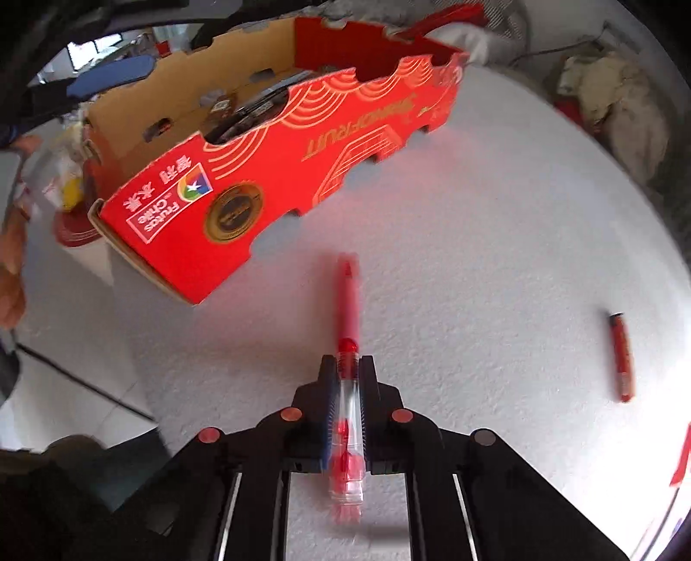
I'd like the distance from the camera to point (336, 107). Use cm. Depth: 10 cm.
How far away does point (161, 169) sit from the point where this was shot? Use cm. 7 cm, roughly.
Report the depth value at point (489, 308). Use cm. Roughly 13 cm from the viewpoint.
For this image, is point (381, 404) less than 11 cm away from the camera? yes
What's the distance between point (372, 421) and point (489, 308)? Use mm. Around 92 mm, point to point.
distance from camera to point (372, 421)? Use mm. 77 mm from the camera.
